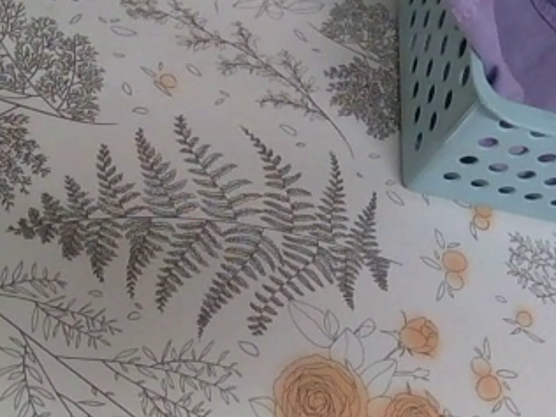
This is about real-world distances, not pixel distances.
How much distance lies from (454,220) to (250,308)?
116mm

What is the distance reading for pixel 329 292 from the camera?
0.963 ft

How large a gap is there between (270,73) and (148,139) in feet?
0.241

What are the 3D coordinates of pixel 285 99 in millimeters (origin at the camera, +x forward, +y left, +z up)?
(337, -4, 52)

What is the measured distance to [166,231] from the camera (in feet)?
0.940

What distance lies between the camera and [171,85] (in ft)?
1.055

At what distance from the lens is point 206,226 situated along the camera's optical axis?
0.292m

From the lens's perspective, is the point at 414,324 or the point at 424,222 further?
the point at 424,222

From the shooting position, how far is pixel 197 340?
26.8 centimetres

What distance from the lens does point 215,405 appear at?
10.13 inches

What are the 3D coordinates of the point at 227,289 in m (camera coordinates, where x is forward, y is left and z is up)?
(0.281, 0.020, -0.033)

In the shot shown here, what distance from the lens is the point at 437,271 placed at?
315 mm

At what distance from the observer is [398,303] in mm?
301

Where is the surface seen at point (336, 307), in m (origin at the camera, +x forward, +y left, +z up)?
(0.292, -0.025, -0.042)

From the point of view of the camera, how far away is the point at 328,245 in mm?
305

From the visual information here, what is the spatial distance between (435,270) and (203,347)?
116mm

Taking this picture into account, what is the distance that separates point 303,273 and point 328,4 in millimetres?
159

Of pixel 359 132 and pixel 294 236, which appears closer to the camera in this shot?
pixel 294 236

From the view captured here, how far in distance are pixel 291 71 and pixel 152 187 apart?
0.098 m

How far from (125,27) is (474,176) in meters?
0.174

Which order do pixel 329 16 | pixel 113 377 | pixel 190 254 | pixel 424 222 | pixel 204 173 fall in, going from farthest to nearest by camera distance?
pixel 329 16 → pixel 424 222 → pixel 204 173 → pixel 190 254 → pixel 113 377

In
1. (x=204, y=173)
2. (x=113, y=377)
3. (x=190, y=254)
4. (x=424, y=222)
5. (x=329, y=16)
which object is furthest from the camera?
(x=329, y=16)

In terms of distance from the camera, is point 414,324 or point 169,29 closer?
point 414,324
